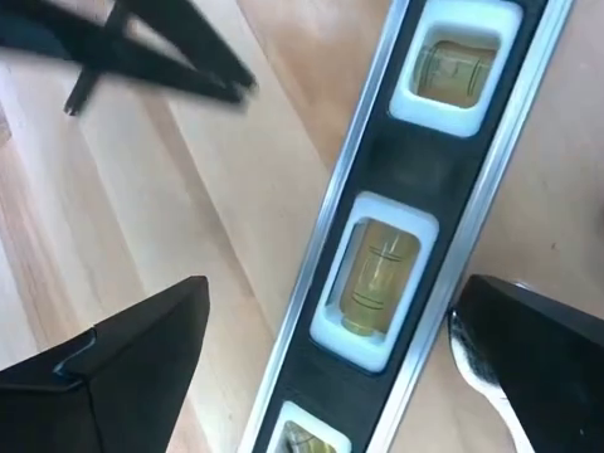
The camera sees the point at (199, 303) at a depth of 0.100 m.
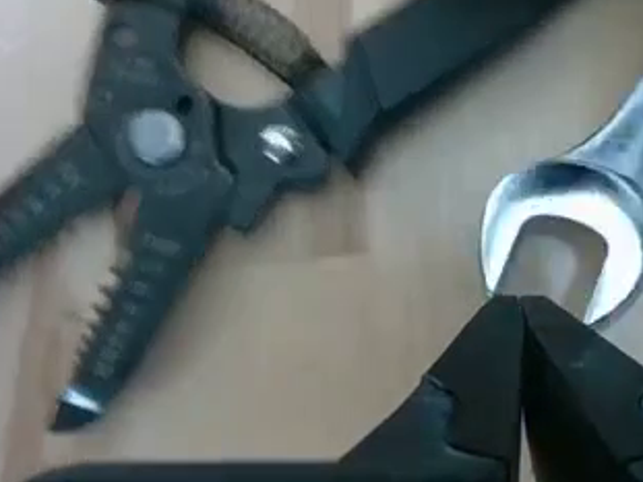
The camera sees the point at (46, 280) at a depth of 0.131 m.
